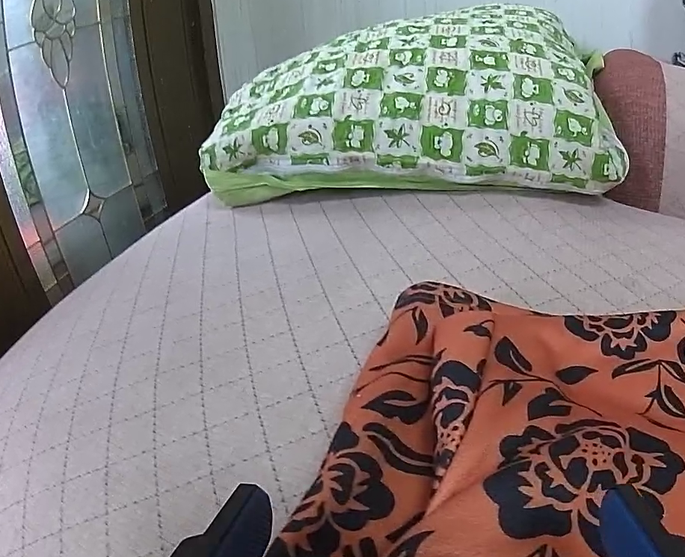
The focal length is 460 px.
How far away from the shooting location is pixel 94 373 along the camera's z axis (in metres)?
0.322

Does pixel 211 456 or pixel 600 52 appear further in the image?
pixel 600 52

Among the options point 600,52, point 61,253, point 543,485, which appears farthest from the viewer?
point 61,253

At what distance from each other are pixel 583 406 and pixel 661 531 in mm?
106

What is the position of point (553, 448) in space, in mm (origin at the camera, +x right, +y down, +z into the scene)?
(73, 58, 139)

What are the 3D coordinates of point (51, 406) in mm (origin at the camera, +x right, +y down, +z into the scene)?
(-230, 83, 295)

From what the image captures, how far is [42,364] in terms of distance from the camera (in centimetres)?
35.1

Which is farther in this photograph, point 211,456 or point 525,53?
point 525,53

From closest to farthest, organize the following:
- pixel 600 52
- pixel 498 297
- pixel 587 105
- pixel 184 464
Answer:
pixel 184 464
pixel 498 297
pixel 587 105
pixel 600 52

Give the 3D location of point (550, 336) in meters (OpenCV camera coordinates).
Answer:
(0.105, 0.028, 0.214)

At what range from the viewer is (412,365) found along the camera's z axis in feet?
0.701

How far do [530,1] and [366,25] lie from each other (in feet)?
1.183

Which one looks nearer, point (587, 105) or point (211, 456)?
point (211, 456)

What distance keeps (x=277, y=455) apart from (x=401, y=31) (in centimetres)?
53.9

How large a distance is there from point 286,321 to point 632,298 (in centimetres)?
27.7

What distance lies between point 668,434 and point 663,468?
1.09 inches

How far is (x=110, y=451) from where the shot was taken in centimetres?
24.7

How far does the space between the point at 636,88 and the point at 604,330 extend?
50.7 cm

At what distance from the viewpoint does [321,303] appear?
0.358 metres

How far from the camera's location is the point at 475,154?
472 millimetres

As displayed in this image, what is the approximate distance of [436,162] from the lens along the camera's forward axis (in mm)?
485

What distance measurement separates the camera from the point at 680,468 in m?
0.125

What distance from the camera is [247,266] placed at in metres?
0.435
